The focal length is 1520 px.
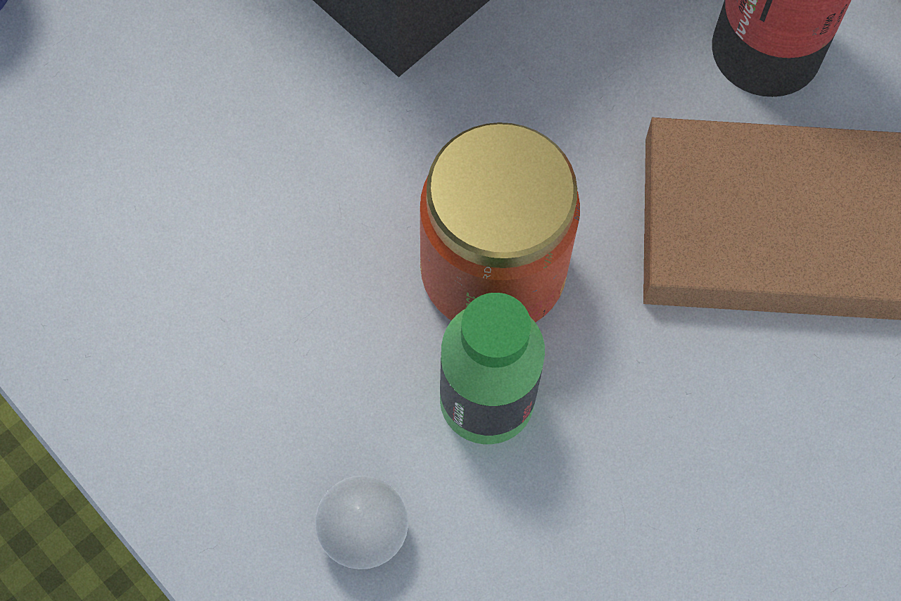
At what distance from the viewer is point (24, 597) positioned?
159.1 cm

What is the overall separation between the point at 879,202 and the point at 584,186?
149 mm

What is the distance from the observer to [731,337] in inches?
29.96

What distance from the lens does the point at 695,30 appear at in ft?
2.72

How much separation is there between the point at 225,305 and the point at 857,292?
12.30 inches

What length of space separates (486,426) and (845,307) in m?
0.19

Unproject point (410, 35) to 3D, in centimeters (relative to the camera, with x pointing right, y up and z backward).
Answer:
(-2.1, 13.7, -78.8)

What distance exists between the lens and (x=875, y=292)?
29.29 inches

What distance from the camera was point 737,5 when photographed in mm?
766

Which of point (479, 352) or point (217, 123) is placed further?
point (217, 123)

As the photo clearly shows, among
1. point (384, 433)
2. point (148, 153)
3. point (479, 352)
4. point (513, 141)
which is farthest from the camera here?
point (148, 153)

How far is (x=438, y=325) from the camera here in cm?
76.1

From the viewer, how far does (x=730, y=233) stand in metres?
0.76

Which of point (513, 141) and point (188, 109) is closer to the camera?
point (513, 141)

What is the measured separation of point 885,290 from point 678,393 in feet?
0.37

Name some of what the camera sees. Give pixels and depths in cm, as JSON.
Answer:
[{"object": "bottle", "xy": [490, 369], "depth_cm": 66.2}]

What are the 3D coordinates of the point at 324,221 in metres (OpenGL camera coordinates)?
(-0.065, 0.041, -0.781)

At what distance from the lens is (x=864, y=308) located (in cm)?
75.4
